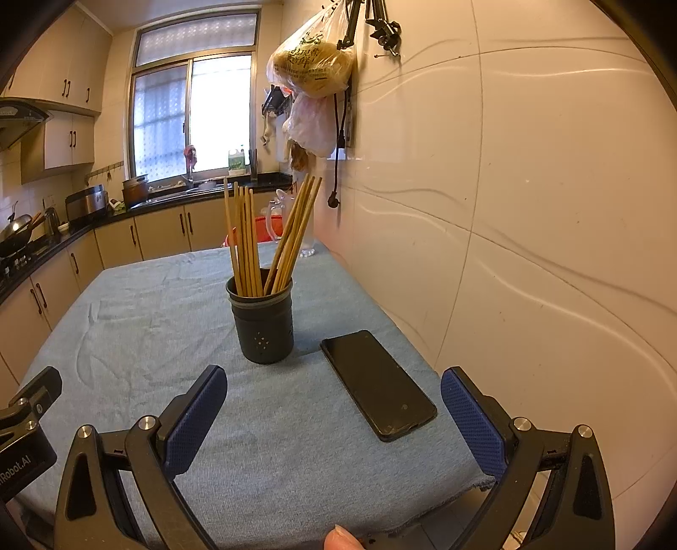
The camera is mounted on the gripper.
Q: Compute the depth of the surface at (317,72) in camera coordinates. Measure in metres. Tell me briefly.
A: The surface at (317,72) sits 0.512 m from the camera.
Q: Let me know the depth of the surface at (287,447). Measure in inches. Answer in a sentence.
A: The surface at (287,447) appears at a camera distance of 8.5 in.
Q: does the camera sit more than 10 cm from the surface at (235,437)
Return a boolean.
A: true
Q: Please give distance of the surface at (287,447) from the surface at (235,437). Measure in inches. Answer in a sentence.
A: The segment joining the surface at (287,447) and the surface at (235,437) has a length of 2.1 in.
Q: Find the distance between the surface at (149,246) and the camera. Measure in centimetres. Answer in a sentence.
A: Relative to the camera, the surface at (149,246) sits at a depth of 137.4 cm.
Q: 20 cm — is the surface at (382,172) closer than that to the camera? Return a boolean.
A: false
